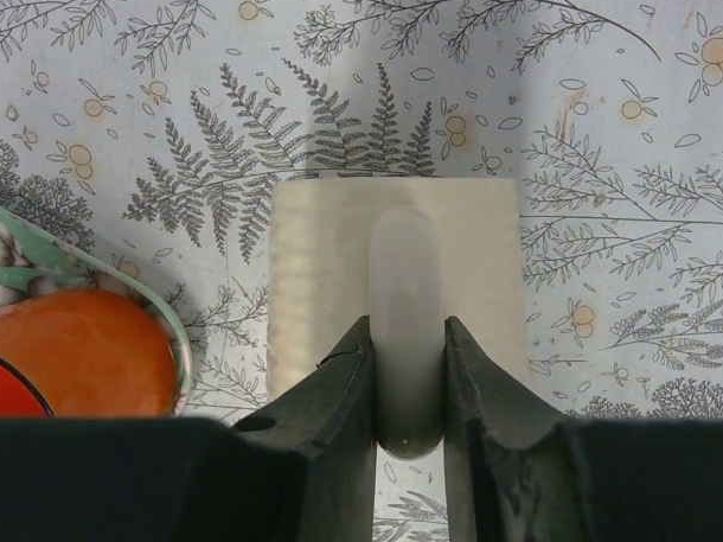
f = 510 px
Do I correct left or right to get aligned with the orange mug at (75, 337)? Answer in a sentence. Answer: For alignment with the orange mug at (75, 337), the direction of travel is left.
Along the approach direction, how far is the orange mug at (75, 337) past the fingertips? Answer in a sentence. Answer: Counting only the direction the gripper points, the orange mug at (75, 337) is ahead of the jaw tips by 27 millimeters.
